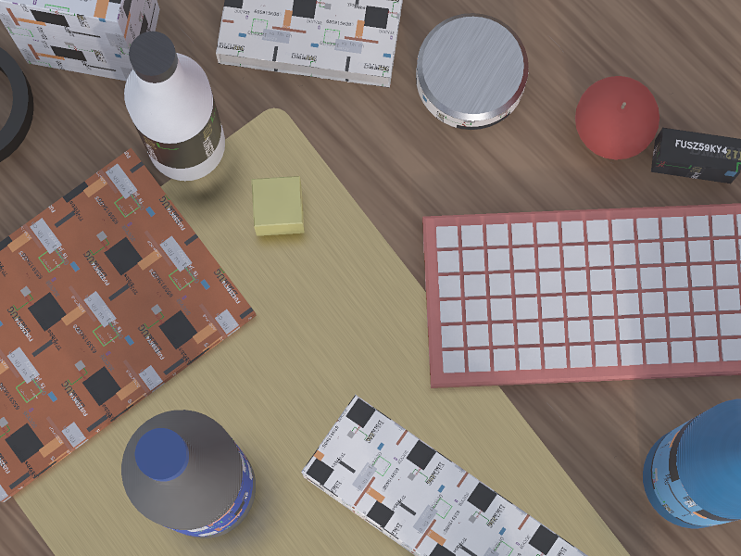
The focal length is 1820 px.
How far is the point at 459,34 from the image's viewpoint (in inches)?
54.46

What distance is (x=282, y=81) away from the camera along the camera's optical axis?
1413 millimetres

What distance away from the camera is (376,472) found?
50.97 inches

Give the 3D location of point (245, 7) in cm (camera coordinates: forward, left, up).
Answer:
(139.4, 9.5, 20.7)

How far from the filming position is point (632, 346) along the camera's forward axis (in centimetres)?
135.9

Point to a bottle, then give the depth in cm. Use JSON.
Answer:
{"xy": [173, 108], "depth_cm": 123.7}

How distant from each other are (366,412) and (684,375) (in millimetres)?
246

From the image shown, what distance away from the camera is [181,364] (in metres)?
1.359

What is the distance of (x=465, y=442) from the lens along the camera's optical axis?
53.65 inches

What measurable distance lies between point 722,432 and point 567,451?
0.757ft

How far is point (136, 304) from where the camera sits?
1.367m

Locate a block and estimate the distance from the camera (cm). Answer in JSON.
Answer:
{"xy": [277, 206], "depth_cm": 135.7}

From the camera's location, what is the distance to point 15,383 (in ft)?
4.450

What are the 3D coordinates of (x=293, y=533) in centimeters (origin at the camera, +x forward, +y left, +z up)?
(135.0, 5.7, -18.9)

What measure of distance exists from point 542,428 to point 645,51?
0.306 m

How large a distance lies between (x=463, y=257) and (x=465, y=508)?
0.196 meters
